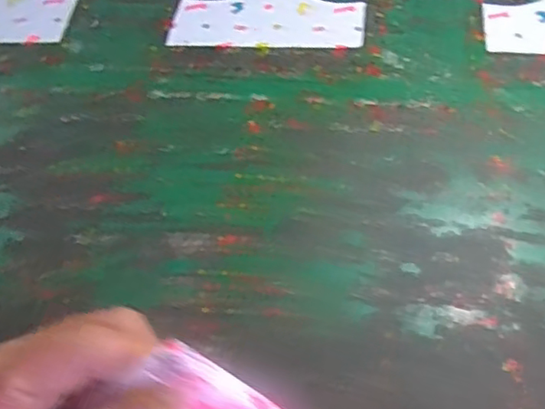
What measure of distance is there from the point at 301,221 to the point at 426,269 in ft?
0.553

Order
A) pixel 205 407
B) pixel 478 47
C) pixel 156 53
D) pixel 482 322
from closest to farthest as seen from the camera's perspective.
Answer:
pixel 205 407, pixel 482 322, pixel 478 47, pixel 156 53

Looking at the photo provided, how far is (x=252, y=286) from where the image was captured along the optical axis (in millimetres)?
726

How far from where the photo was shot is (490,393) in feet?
1.990

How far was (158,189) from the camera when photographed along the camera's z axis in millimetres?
826

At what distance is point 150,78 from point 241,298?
0.428 m

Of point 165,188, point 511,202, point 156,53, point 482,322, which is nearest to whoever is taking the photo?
point 482,322

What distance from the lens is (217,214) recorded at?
79.0 cm

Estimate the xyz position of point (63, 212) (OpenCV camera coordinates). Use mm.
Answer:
(-264, 10, 825)

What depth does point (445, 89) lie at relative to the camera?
0.865 m

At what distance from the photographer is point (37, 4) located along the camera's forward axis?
1.125m

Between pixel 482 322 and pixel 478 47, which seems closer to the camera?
pixel 482 322

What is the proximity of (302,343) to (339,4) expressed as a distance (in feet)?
2.004

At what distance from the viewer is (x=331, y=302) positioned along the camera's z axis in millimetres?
696

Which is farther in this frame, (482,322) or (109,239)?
(109,239)

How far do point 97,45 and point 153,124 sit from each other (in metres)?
0.234

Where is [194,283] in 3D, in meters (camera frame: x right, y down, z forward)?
(-0.090, 0.095, 0.743)

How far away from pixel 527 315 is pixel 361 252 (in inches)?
8.10

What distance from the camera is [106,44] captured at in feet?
3.443

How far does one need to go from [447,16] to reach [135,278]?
0.631 m

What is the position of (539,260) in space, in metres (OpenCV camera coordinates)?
(0.318, 0.068, 0.685)

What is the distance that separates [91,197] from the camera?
82.6cm

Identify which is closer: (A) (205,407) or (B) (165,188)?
(A) (205,407)
